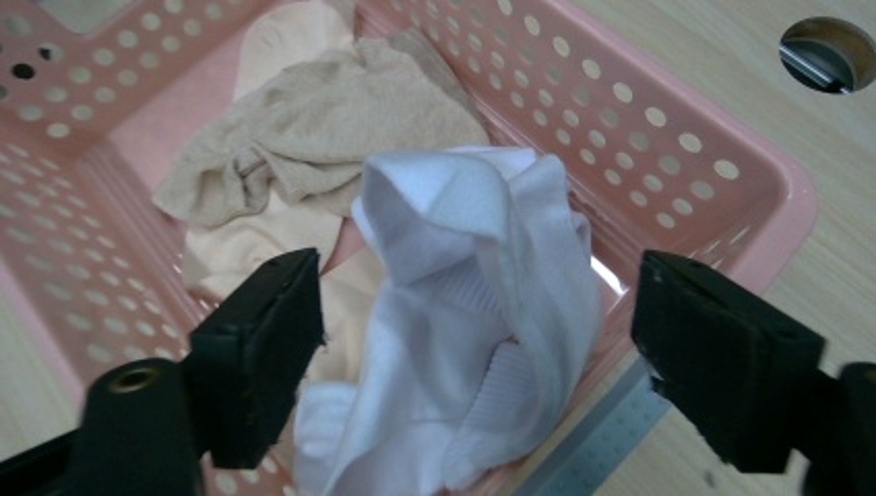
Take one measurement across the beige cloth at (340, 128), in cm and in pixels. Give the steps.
Real size ≈ 16.2 cm
Opposite edges: (170, 214), (451, 73)
Size in pixels = √((451 − 170)² + (214 − 73)²) = 314 px
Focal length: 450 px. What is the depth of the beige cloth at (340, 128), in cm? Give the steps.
Depth = focal length × real size / size in pixels = 450 × 16.2 / 314 = 23.2 cm
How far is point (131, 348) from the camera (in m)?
0.169
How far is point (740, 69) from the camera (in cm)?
24.3
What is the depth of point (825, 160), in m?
0.225
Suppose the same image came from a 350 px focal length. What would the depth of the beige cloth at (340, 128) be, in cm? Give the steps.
Depth = focal length × real size / size in pixels = 350 × 16.2 / 314 = 18.1 cm
